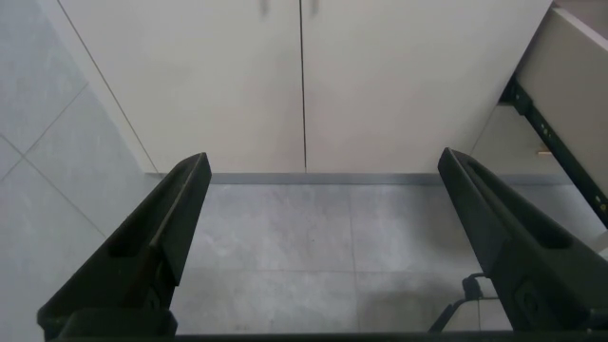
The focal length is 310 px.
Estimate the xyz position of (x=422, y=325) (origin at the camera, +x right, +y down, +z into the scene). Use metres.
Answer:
(0.278, 0.354, 0.724)

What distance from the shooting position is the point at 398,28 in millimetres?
555

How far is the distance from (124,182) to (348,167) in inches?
23.43

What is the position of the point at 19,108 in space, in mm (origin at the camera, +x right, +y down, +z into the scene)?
(-473, -112, 501)

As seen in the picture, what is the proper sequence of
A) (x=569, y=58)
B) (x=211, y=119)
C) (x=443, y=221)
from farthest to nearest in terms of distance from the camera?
(x=443, y=221)
(x=211, y=119)
(x=569, y=58)

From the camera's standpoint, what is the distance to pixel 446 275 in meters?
0.801

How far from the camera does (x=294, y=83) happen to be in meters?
0.651

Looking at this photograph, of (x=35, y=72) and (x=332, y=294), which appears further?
(x=332, y=294)

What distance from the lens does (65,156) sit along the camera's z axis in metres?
0.596

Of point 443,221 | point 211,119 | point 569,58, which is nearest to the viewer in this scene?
point 569,58

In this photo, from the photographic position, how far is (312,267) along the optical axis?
833 millimetres

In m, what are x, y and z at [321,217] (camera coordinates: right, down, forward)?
(0.051, 0.124, 0.934)

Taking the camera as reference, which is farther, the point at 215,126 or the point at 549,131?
the point at 215,126

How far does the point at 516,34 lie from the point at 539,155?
1.231 ft

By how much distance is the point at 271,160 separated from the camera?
83.6 centimetres

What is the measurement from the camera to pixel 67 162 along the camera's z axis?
1.982ft

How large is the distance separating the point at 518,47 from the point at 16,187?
0.925 meters

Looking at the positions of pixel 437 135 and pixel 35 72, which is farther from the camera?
pixel 437 135

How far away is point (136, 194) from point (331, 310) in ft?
2.000

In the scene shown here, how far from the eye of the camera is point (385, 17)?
1.777ft

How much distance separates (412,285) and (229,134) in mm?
605

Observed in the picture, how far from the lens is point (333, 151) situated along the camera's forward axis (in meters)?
0.810

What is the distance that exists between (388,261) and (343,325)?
20.8cm
